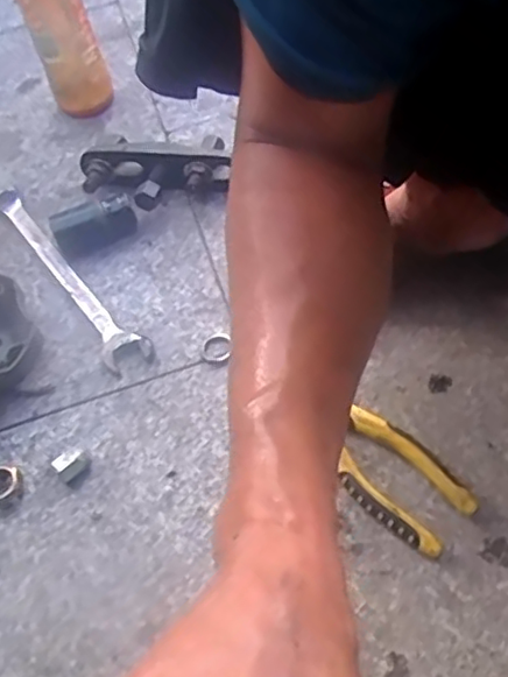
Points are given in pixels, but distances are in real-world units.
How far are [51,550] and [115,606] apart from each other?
65mm

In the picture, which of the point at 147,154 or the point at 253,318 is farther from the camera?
the point at 147,154

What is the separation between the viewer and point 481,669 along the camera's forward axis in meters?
0.427

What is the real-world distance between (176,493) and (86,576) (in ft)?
0.266

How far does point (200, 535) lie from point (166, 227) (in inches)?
11.89

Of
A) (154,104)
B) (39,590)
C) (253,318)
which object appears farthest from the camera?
(154,104)

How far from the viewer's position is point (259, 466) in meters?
0.247

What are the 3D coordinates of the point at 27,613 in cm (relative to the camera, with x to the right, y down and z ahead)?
(-15.2, 18.5, 48.6)

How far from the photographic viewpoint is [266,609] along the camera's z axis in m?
0.207

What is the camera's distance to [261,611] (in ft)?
0.677

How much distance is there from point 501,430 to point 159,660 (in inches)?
14.82

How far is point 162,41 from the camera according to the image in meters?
0.322

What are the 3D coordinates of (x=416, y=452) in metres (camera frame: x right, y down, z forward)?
(0.119, 0.084, 0.505)

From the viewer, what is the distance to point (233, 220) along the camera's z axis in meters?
0.320

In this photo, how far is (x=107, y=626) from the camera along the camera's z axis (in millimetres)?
472

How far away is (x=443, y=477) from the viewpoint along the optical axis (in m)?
0.489

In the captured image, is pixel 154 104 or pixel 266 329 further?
pixel 154 104

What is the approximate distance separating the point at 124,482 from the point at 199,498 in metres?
0.061

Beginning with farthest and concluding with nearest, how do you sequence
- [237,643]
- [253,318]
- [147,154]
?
[147,154]
[253,318]
[237,643]

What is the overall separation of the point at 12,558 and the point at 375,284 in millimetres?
343

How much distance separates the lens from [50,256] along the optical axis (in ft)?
2.142

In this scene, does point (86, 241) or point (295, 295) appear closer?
point (295, 295)

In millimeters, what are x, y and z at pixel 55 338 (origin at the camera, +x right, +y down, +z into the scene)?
(-171, 0, 614)
